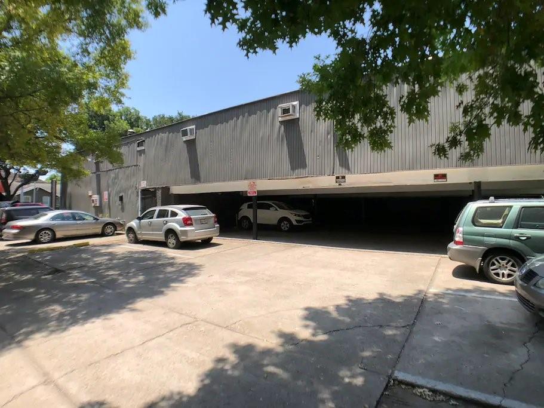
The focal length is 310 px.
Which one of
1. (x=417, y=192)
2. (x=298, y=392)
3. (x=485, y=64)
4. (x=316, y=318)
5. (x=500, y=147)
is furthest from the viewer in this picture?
(x=417, y=192)

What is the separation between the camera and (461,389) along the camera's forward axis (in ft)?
9.21

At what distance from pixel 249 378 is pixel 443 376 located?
190cm

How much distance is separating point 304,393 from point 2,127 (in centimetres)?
809

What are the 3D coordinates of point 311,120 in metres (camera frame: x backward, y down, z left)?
(-11.74, -3.17, -1.49)

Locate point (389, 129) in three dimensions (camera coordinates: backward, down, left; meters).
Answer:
(-4.14, -0.99, -1.57)

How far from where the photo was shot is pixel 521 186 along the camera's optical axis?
9953mm

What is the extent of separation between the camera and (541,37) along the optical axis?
2732 mm

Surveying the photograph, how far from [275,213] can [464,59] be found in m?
13.2

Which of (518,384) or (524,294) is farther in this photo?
(524,294)

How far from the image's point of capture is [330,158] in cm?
1131

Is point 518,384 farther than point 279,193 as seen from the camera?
No

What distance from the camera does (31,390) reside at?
2.95 metres

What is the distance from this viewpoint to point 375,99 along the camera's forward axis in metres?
3.81

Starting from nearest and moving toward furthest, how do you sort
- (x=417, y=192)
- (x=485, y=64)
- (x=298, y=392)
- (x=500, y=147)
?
(x=298, y=392) < (x=485, y=64) < (x=500, y=147) < (x=417, y=192)

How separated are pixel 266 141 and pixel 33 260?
8.97 metres

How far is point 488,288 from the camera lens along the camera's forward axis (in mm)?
5801

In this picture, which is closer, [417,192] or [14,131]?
[14,131]

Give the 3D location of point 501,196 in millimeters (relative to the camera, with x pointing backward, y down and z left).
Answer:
(-16812, -389, -12480)

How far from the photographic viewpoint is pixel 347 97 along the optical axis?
143 inches

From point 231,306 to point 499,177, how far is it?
8.03 meters

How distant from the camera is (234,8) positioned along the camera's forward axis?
282 centimetres

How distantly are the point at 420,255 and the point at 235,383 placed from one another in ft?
26.2
